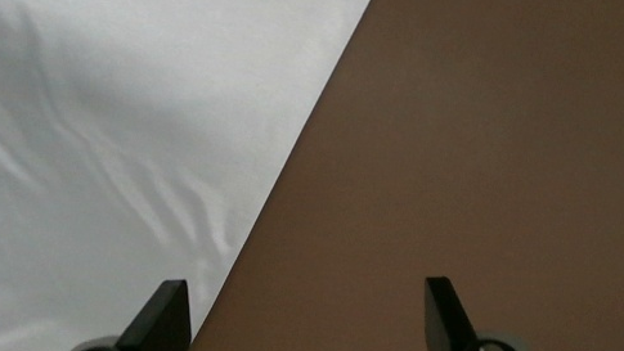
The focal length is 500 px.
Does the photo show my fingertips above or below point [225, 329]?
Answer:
above
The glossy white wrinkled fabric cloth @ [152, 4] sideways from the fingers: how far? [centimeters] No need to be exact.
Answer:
18 cm to the left
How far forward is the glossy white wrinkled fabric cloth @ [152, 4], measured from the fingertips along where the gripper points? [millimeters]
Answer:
372 mm
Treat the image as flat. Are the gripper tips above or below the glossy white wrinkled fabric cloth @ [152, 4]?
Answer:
below
